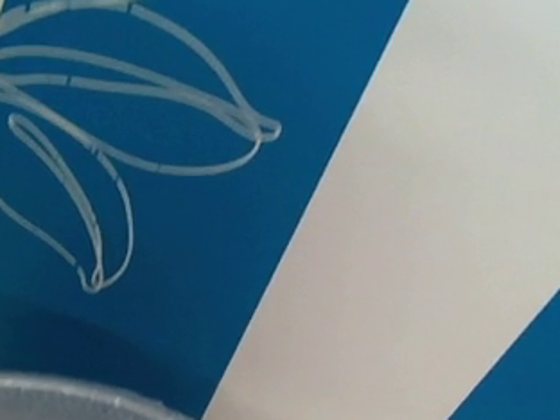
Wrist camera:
farther from camera (pixel (162, 313) vs pixel (76, 124)): Pixel (162, 313).
pixel (49, 119) depth estimate: 30.7 cm.
depth at pixel (392, 45): 28.0 cm.
range to pixel (428, 200): 31.4 cm.
pixel (481, 230) distance from lens: 32.0 cm.
3D dist pixel (167, 72) to pixel (76, 124): 4.9 cm.
pixel (167, 72) z distance from camera: 29.2 cm.
